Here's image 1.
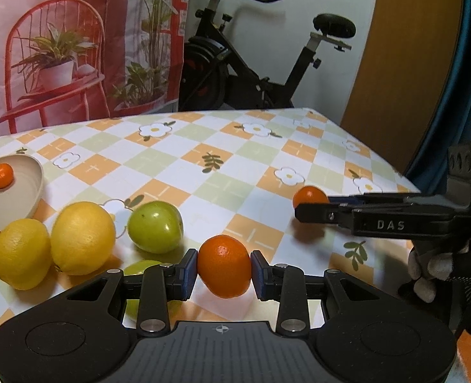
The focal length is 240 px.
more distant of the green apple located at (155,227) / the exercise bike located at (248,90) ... exercise bike
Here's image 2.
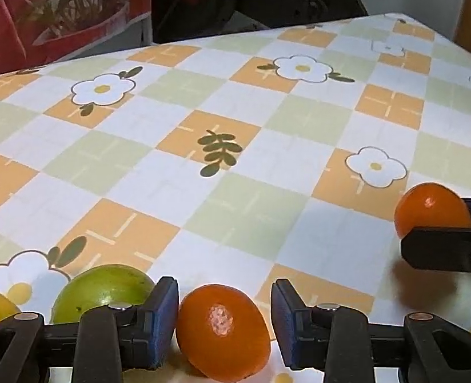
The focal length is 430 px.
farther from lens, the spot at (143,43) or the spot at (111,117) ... spot at (143,43)
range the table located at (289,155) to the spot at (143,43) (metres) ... 1.140
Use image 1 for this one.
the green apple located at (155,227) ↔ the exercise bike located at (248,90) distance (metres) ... 1.195
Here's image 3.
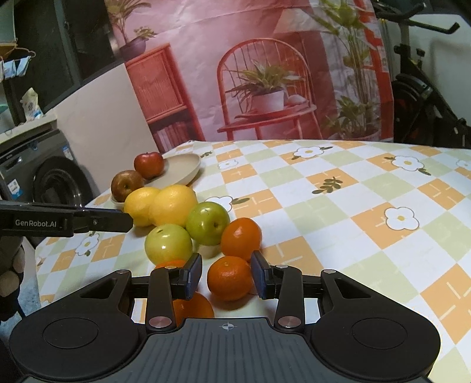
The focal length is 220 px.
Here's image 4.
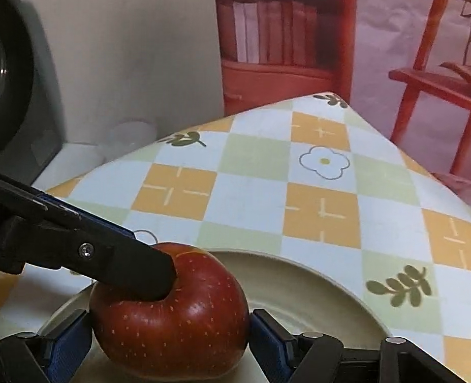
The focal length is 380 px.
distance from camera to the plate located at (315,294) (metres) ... 0.191
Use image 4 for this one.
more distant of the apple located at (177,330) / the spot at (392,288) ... spot at (392,288)
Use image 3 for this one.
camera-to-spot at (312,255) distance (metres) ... 0.179
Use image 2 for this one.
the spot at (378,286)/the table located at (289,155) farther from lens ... table located at (289,155)
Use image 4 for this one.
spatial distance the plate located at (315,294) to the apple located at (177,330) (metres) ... 0.098
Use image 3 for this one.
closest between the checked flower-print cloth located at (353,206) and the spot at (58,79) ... checked flower-print cloth located at (353,206)
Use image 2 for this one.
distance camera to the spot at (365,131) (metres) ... 0.312
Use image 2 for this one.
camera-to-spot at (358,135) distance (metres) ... 0.306
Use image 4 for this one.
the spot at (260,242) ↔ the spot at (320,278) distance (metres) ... 0.062
